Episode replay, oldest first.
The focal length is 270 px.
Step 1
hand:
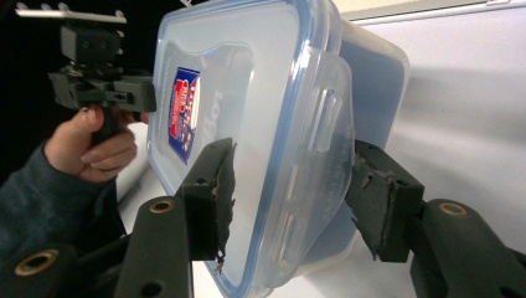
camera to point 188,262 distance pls 49 mm
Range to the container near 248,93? 99 mm
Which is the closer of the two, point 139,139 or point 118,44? point 118,44
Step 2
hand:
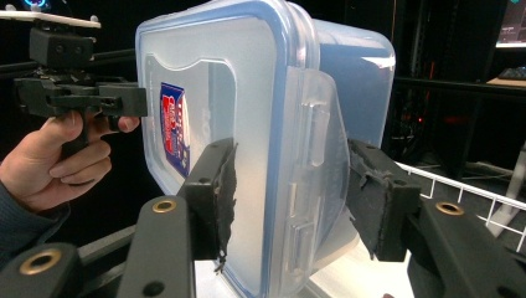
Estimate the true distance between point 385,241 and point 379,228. 4 mm
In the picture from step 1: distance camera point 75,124 252 mm
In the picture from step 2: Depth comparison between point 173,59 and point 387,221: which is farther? point 173,59
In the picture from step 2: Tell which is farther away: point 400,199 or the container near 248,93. the container near 248,93
